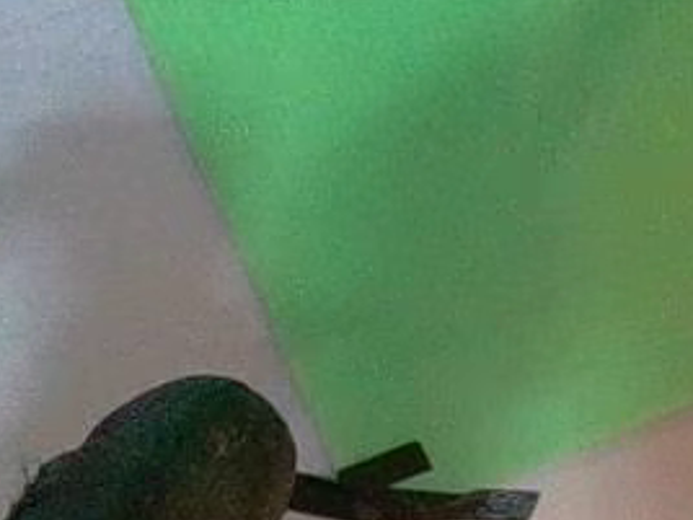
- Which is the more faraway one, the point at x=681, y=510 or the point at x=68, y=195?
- The point at x=681, y=510.
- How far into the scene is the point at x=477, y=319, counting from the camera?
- Approx. 33.3 cm.
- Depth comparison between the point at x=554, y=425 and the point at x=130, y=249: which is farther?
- The point at x=554, y=425.
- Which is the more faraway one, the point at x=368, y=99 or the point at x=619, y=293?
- The point at x=619, y=293.
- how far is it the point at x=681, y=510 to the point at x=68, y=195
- Approx. 26.5 cm.
